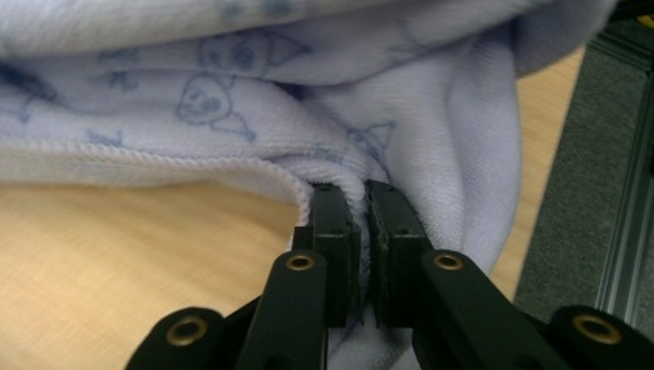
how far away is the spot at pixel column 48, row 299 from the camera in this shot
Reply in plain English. Close to 11.8 cm.
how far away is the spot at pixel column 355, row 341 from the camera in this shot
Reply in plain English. Close to 9.1 cm.
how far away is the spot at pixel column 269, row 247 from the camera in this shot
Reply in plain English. Close to 12.0 cm.
